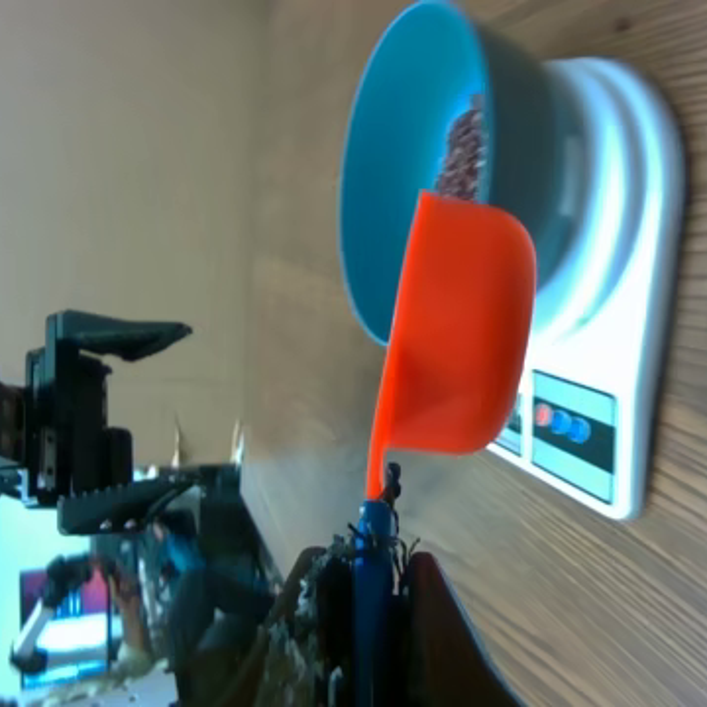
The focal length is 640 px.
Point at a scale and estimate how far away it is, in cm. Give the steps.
Pixel: (576, 438)
Edges: (564, 491), (625, 67)
Apparent size = sqrt((625 - 564)**2 + (491 - 67)**2) = 428 px
Actual size ~ 20.9 cm
Depth = focal length * actual size / apparent size = 640 * 20.9 / 428 = 31.3 cm
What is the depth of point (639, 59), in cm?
31.3
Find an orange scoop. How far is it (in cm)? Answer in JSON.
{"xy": [466, 281], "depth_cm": 13.4}
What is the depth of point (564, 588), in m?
0.355
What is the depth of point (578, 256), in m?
0.291
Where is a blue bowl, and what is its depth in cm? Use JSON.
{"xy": [440, 61], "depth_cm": 34.5}
